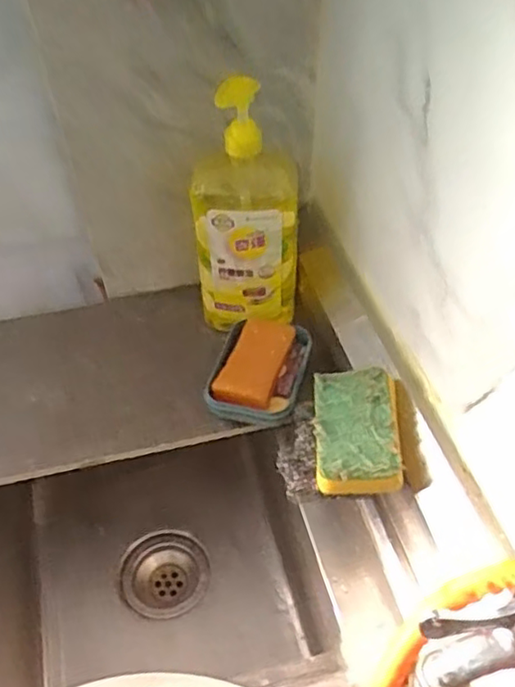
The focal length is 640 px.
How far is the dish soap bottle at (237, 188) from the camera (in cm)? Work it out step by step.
Opposite edges: (243, 75), (243, 320)
Real size ~ 25.7 cm
Size in pixels = 320 - 75 = 245 px
Distance = focal length * real size / size in pixels = 640 * 25.7 / 245 = 67.1 cm
